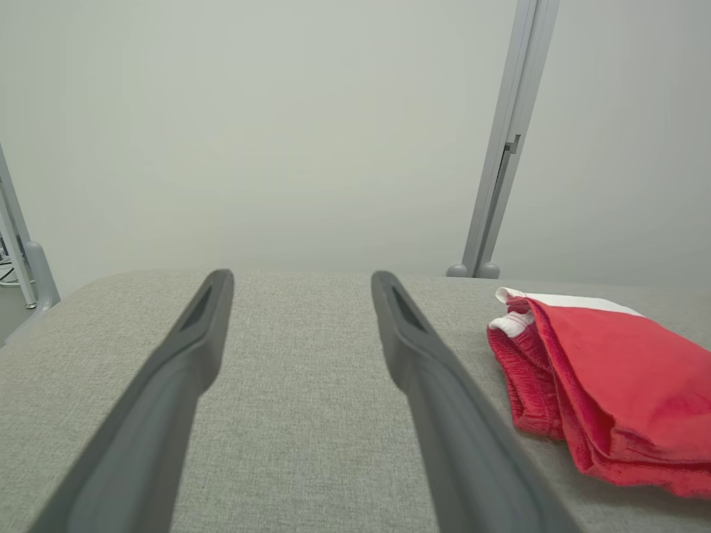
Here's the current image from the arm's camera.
> How far back from the point at (329,417) is the point at (409,261) along the optical axis? Round it. Spell it out.
twenty-one inches
> distance camera the point at (439,303)
Round it. Spell it out.
sixteen inches
> please estimate depth for the garment located at (626,393)
Round it. Spell it out.
nine inches
> distance the point at (439,303) and the garment located at (626,393)
Round it. Spell it out.
eight inches
> Distance, the point at (409,261) to the point at (665,109)? Round it. Spell it out.
twenty inches
> Which sits closer to the camera, the point at (663,417) or the point at (487,241), in this frame?
the point at (663,417)
